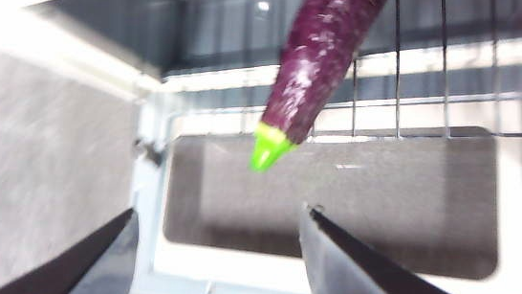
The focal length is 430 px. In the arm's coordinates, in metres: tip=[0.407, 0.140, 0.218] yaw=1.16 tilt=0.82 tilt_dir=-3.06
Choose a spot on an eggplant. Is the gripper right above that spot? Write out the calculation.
Eggplant: pixel (336, 21)
Going straight down, the gripper lands at: (348, 255)
Error right in the image ~ 0.028 m (measured parallel to the ground, though from here the point appears left of the landing spot)
Error up in the image ~ 0.103 m
Image right, in the arm's axes = (cos(yaw), sin(yaw)) = (cos(1.16), sin(1.16)) = (0.399, 0.917)
Image up, in the arm's axes = (-sin(yaw), cos(yaw)) = (-0.917, 0.399)
Move = error right * image right + error up * image up = 0.028 * (0.399, 0.917) + 0.103 * (-0.917, 0.399) = (-0.083, 0.067) m
Goal = tip + move = (0.407, 0.140) + (-0.083, 0.067) = (0.324, 0.207) m
Length of the move = sqrt((-0.083)**2 + 0.067**2) = 0.107 m
Lined up (within 0.02 m)? 0.107 >= 0.02, so no
